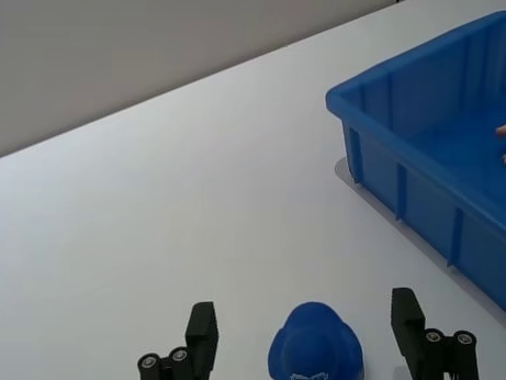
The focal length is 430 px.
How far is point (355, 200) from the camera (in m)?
0.312
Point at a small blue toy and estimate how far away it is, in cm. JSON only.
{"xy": [315, 356], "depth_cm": 18.3}
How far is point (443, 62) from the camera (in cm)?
32.0
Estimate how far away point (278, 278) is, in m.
0.272
